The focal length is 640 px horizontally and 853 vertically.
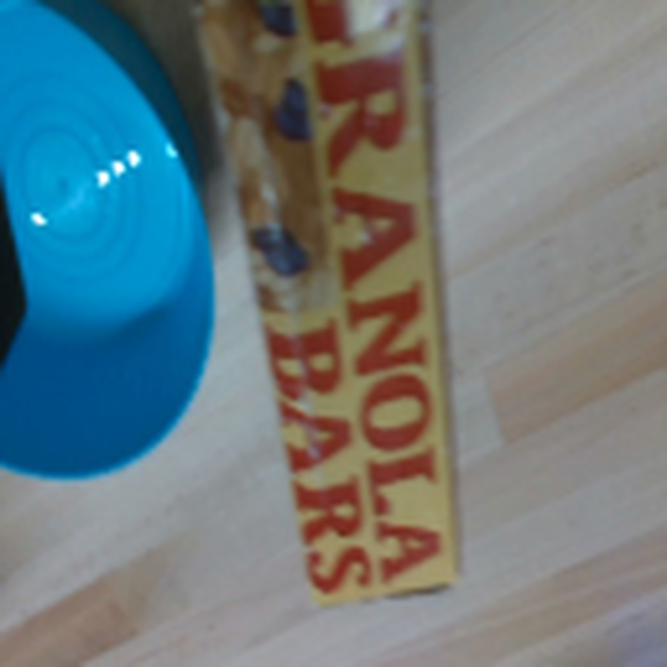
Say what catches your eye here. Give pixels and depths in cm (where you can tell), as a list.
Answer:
- cereal bar (351, 341): 11.2 cm
- blue bowl (91, 247)

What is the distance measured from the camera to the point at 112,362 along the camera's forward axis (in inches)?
9.44

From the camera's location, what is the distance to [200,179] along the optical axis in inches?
8.45

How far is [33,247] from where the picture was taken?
0.236 m

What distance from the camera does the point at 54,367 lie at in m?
0.240

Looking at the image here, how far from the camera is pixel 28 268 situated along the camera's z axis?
0.239m

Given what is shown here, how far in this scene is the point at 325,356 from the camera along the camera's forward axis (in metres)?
0.113

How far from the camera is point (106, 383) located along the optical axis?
0.236 m

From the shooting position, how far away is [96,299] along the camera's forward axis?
0.795 ft
